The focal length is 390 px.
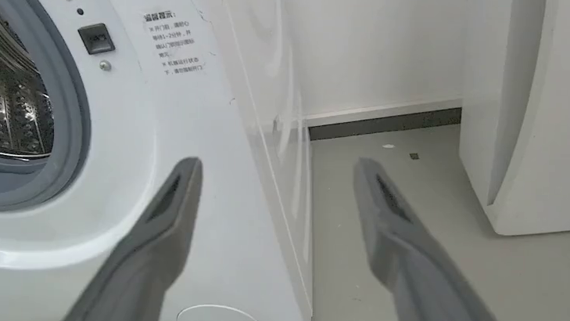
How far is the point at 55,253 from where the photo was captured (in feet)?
1.497

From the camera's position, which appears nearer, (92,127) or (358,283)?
(92,127)

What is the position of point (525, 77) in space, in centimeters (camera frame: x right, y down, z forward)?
(29.9, -10.2, 48.0)

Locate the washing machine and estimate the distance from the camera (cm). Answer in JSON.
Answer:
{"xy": [148, 105], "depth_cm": 31.7}

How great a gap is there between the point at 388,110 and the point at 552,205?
38.6 cm

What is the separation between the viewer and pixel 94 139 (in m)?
0.354

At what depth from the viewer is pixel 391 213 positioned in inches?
3.75

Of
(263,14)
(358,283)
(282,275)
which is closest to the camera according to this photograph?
(282,275)

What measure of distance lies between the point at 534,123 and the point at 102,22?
1.594ft

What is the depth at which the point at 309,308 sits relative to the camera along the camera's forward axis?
1.772 feet

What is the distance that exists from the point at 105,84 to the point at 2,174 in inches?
9.94

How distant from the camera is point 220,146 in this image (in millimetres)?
323

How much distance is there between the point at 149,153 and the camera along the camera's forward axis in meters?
0.350

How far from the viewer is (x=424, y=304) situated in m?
0.073

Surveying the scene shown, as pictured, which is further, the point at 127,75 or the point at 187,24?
the point at 127,75

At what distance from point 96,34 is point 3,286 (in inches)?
15.94

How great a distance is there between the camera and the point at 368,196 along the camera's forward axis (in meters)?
0.102

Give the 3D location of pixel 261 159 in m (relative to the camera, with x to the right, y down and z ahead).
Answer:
(-0.022, -0.001, 0.359)
